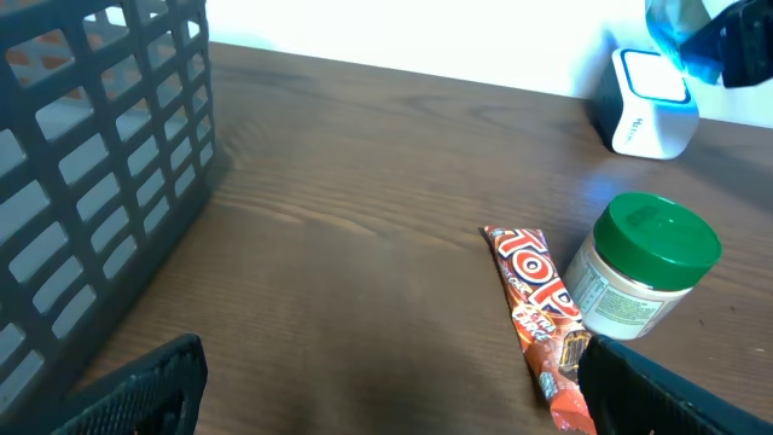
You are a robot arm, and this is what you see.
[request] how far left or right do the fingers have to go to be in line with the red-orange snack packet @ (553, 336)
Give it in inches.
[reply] From here, 4.1 inches to the right.
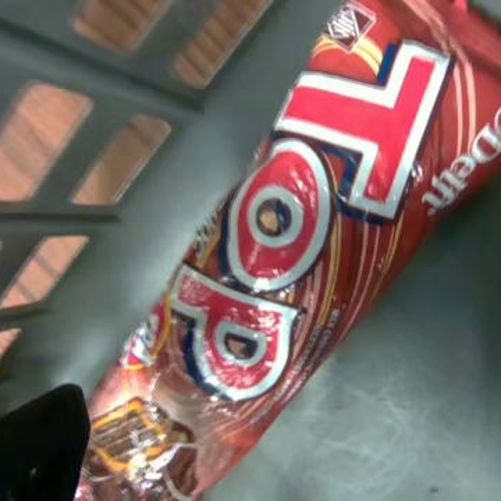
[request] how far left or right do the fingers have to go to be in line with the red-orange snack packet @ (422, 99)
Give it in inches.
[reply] From here, 1.0 inches to the right.
